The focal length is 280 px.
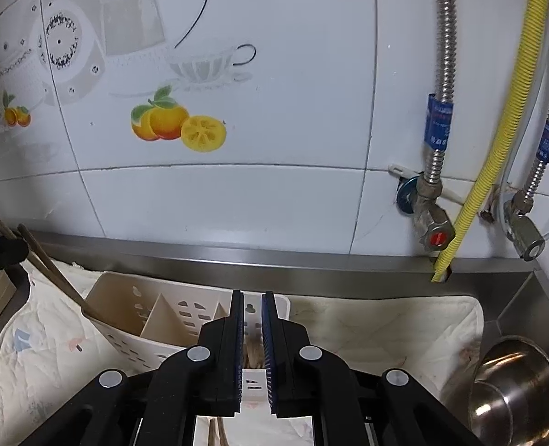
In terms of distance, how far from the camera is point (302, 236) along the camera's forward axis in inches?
12.58

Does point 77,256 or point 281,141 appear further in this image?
point 77,256

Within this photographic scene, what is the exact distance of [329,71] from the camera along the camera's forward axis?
0.686 feet

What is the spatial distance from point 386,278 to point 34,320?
21.36 inches

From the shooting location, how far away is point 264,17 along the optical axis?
185 millimetres

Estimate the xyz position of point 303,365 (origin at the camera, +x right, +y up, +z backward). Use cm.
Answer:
(0.9, -4.0, -7.3)

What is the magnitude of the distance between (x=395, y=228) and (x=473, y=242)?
0.122 meters

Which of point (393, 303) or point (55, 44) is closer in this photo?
point (55, 44)

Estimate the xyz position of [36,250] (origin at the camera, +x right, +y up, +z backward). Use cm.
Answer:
(-18.7, -2.1, -16.4)

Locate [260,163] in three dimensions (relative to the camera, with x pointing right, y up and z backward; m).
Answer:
(-0.013, 0.057, -0.269)

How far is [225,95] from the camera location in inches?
9.04

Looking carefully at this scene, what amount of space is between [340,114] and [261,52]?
0.085 m

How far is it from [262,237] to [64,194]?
28.2 cm

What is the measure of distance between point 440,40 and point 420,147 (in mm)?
110

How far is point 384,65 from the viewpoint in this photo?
0.653 ft

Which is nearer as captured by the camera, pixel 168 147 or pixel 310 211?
pixel 168 147

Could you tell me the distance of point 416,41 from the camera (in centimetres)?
18.0

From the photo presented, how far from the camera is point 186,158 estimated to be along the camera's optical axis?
27.1 centimetres

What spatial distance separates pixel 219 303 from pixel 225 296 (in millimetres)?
12

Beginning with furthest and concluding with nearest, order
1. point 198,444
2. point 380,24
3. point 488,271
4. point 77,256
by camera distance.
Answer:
point 77,256
point 488,271
point 198,444
point 380,24

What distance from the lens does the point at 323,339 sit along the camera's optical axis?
341 mm

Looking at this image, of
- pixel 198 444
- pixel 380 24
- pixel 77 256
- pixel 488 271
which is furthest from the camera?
pixel 77 256

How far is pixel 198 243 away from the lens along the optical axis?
34.2 centimetres
